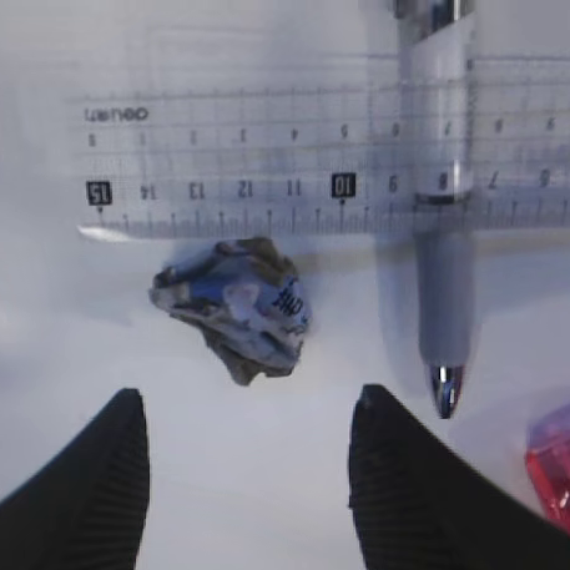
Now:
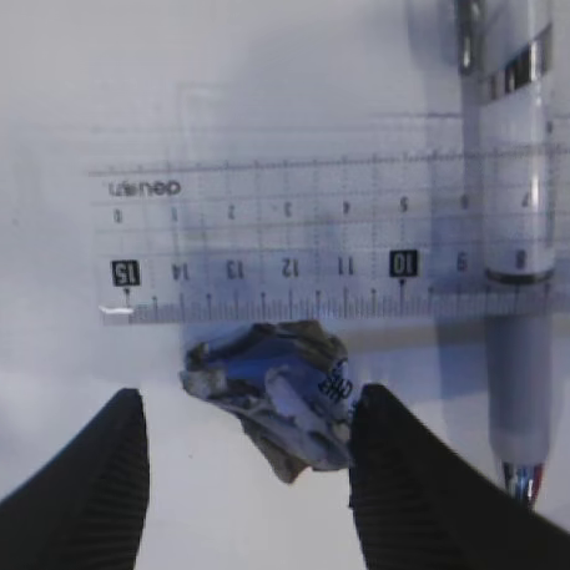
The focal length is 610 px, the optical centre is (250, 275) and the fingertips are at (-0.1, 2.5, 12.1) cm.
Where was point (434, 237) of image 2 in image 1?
[370, 162]
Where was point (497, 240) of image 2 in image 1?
[423, 164]
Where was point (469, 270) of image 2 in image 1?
[399, 191]
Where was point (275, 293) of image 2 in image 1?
[231, 212]
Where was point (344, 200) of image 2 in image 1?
[293, 127]
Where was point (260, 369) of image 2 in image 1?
[220, 286]
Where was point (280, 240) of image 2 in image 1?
[236, 164]
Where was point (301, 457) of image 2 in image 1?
[253, 357]
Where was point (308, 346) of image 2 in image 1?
[261, 260]
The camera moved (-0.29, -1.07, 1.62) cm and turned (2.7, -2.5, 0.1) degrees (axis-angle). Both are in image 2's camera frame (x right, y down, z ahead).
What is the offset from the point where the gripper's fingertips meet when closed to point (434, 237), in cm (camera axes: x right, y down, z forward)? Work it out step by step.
In image 1: (370, 162)
Lens distortion: small
Without the rotation = (370, 162) rotated by (-2.7, 2.5, -0.1) degrees = (397, 190)
Shift in y = 190 − 237 = -47 px
Pixels from centre = 190 − 275 = -85 px
Depth = (focal length × move down − pixels from centre × move ahead) / shift = (610 × (-1.07) − (-85) × 1.62) / (-47) = (-652.7 − (-137.7)) / (-47) = -515 / (-47) = 11.0 cm
Right of the camera = (x − centre x) × depth / focal length = (434 − 250) × 11.0 / 610 = 3.3 cm
Down from the camera = (y − centre y) × depth / focal length = (237 − 275) × 11.0 / 610 = -0.7 cm
Offset = (right, down, depth) − fingertips = (3.3, -0.7, 11.0) − (-0.1, 2.5, 12.1) = (3.4, -3.2, -1.1) cm
Between the fingers? no
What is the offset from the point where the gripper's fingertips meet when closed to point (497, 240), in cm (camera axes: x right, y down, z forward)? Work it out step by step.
In image 1: (423, 164)
Lens distortion: small
Without the rotation = (423, 164) rotated by (-2.7, 2.5, -0.1) degrees = (451, 192)
Shift in y = 192 − 240 = -48 px
Pixels from centre = 192 − 275 = -83 px
Depth = (focal length × move down − pixels from centre × move ahead) / shift = (610 × (-1.07) − (-83) × 1.62) / (-48) = (-652.7 − (-134.46)) / (-48) = -518.24 / (-48) = 10.8 cm
Right of the camera = (x − centre x) × depth / focal length = (497 − 250) × 10.8 / 610 = 4.4 cm
Down from the camera = (y − centre y) × depth / focal length = (240 − 275) × 10.8 / 610 = -0.6 cm
Offset = (right, down, depth) − fingertips = (4.4, -0.6, 10.8) − (-0.1, 2.5, 12.1) = (4.5, -3.1, -1.3) cm
Between the fingers? no
